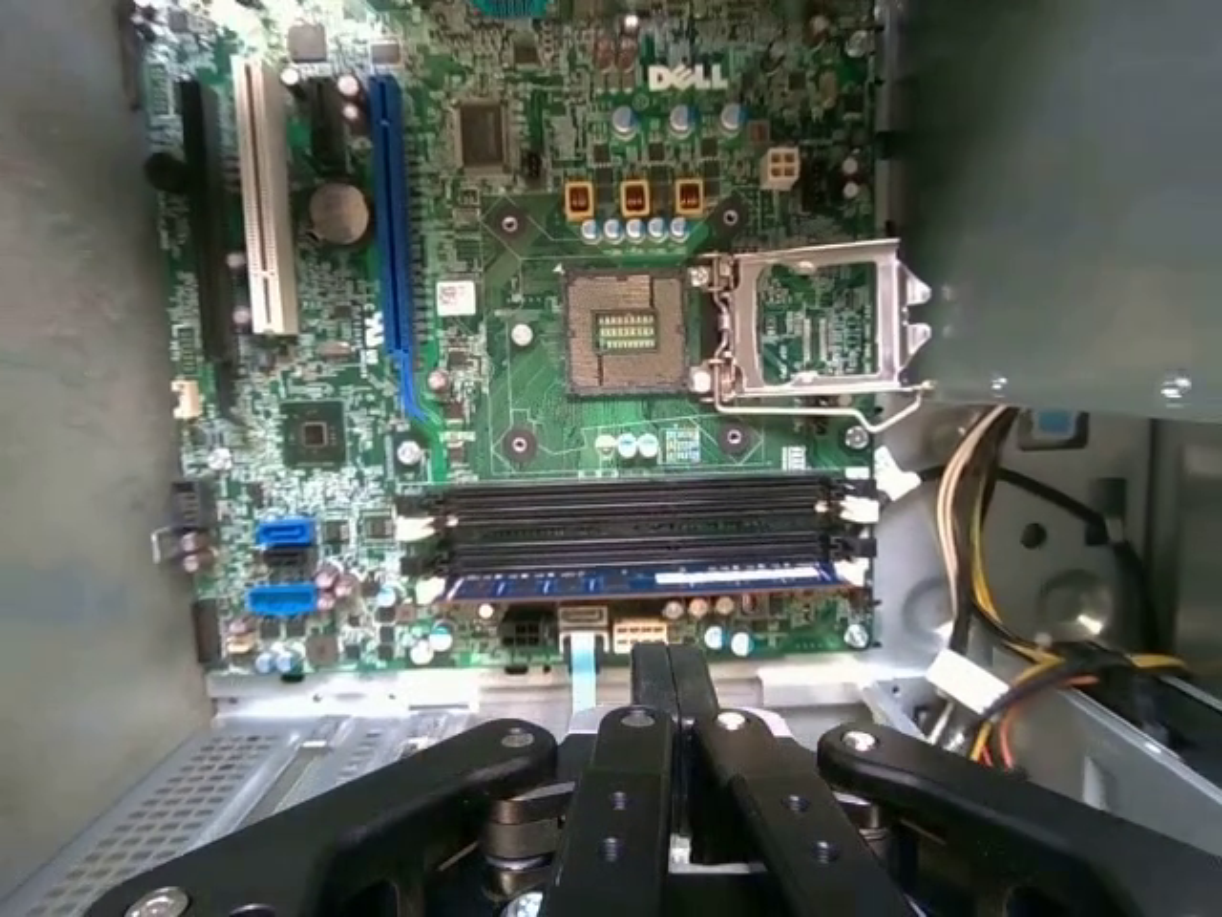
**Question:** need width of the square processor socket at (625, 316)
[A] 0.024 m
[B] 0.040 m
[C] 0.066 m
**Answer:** [B] 0.040 m

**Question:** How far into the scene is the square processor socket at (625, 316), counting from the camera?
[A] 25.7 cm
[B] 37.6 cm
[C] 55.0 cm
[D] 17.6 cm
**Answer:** [A] 25.7 cm

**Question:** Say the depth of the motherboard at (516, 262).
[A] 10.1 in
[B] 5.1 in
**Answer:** [A] 10.1 in

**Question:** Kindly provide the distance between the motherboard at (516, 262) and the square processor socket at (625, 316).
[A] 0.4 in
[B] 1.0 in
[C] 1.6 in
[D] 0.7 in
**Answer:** [C] 1.6 in

